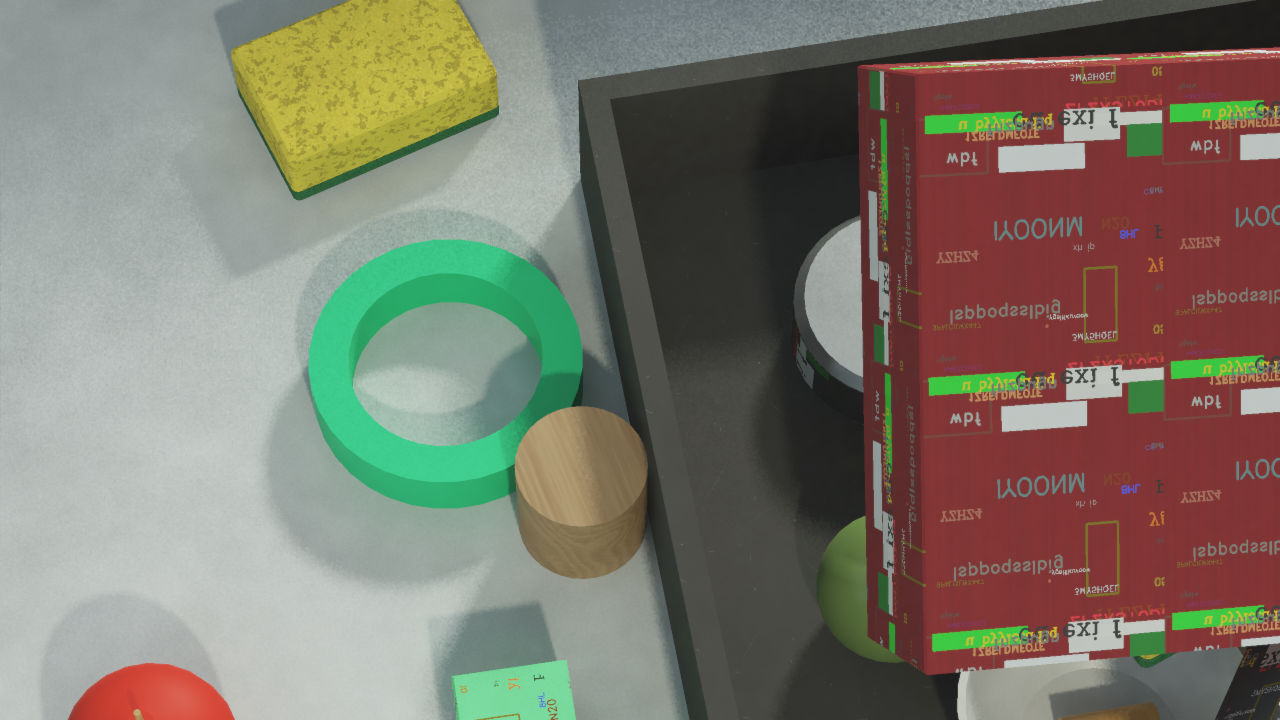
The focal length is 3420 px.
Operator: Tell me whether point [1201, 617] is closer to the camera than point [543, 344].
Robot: Yes
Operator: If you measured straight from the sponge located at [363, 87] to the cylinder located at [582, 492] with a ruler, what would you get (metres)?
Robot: Measured in 3D, the distance from the sponge located at [363, 87] to the cylinder located at [582, 492] is 0.21 m.
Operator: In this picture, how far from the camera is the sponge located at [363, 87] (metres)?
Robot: The scene depth at the sponge located at [363, 87] is 1.38 m.
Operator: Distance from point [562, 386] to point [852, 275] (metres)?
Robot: Measured in 3D, the distance from point [852, 275] to point [562, 386] is 0.12 m.
